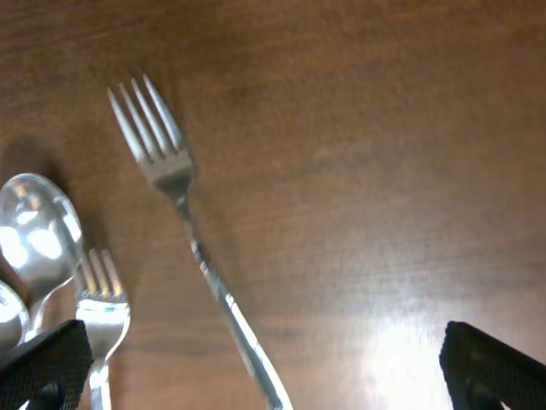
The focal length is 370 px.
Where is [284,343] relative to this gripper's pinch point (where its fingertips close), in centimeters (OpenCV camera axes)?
(1.0, 4.2, 10.9)

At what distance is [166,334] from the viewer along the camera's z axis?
199 mm

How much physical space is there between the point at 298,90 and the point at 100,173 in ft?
0.344

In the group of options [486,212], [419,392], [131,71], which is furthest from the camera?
[419,392]

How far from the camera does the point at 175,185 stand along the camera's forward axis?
0.598 feet

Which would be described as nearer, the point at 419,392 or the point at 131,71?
the point at 131,71

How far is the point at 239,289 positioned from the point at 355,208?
2.91 inches

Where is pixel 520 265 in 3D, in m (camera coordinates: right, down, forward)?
(0.132, 0.033, 0.200)

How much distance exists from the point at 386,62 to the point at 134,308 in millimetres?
178

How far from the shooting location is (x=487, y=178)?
18.9cm

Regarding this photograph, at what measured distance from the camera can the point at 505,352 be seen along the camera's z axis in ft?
0.245

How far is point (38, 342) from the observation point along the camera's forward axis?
0.076 m

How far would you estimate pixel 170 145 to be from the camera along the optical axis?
0.178m

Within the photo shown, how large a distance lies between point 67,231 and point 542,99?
0.800 feet

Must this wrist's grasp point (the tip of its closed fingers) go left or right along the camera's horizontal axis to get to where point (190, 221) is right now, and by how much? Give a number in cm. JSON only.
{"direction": "left", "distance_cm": 3.9}

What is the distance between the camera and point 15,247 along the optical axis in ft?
0.594

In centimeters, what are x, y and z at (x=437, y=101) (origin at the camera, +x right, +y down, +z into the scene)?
(7.9, -5.0, 18.0)

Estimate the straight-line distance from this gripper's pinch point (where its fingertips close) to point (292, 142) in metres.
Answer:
0.109

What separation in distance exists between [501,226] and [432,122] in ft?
0.220

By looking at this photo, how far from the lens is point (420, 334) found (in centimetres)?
20.6

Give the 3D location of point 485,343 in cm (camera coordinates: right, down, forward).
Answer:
(4.5, 2.9, 7.9)

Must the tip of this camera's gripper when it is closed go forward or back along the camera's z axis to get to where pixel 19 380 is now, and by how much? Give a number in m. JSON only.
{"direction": "back", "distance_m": 0.027}

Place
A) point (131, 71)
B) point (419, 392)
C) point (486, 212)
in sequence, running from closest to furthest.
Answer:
point (131, 71) < point (486, 212) < point (419, 392)

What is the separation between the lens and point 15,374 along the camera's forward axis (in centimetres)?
6.7

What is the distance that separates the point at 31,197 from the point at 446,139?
0.206m

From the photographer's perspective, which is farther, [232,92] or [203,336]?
[203,336]

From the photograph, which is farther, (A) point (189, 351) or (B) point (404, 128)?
(A) point (189, 351)
